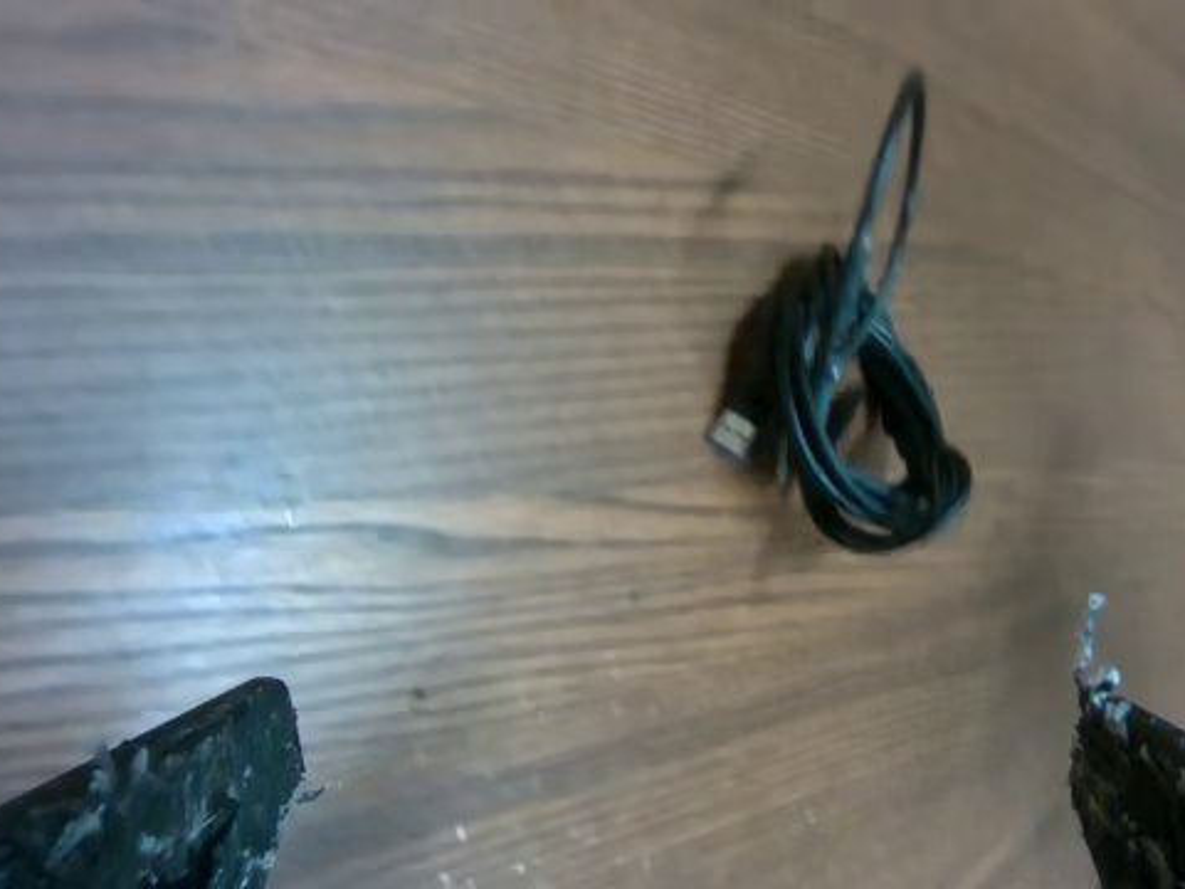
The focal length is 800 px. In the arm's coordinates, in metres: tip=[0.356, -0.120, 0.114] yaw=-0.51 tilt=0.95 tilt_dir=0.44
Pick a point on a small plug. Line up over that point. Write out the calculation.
Small plug: at (736, 438)
Spot straight below the gripper: (357, 694)
Error right in the picture: about 0.117 m
Error up in the picture: about 0.085 m
Picture right, in the arm's axes = (cos(yaw), sin(yaw)) = (cos(-0.51), sin(-0.51)) = (0.873, -0.488)
Picture up, in the arm's axes = (-sin(yaw), cos(yaw)) = (0.488, 0.873)
Move = error right * picture right + error up * picture up = 0.117 * (0.873, -0.488) + 0.085 * (0.488, 0.873) = (0.144, 0.017) m
New position = tip + move = (0.356, -0.120) + (0.144, 0.017) = (0.500, -0.103) m
Distance to move = sqrt(0.144^2 + 0.017^2) = 0.145 m
Lined up already (within 0.02 m)? 0.145 >= 0.02, so no
